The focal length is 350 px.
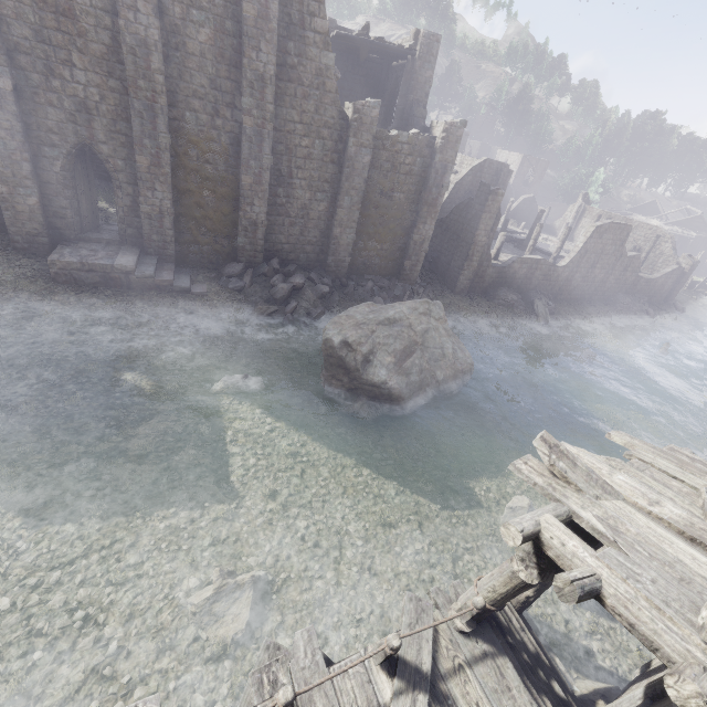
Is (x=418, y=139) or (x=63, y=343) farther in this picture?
(x=418, y=139)

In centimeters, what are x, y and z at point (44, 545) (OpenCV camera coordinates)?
(-683, 424, 782)

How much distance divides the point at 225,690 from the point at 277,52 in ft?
67.7

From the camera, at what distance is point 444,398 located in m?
16.4

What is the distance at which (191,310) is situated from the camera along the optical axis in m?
16.2

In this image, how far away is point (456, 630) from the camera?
579 centimetres

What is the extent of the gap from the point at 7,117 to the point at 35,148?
1.16 m

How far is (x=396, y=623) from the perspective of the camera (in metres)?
7.98

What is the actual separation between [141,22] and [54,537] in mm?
16916

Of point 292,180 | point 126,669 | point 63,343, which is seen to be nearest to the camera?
point 126,669

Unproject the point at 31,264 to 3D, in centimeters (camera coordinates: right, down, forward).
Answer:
(-1378, -380, 1512)

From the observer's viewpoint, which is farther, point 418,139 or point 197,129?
point 418,139

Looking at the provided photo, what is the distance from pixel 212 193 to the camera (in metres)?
17.0

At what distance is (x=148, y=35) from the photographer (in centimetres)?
1309

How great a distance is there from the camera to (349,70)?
23828 mm

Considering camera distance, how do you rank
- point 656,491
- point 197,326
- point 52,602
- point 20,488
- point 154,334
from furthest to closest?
point 197,326 → point 154,334 → point 20,488 → point 52,602 → point 656,491

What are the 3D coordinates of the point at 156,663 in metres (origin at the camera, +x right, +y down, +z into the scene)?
(-3.67, 5.76, 6.57)

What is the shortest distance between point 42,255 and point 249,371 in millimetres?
10908

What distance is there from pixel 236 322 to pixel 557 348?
827 inches

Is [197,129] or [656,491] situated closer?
[656,491]

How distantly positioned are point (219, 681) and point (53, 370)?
10752mm

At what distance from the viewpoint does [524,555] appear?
507 cm

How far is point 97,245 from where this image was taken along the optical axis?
642 inches
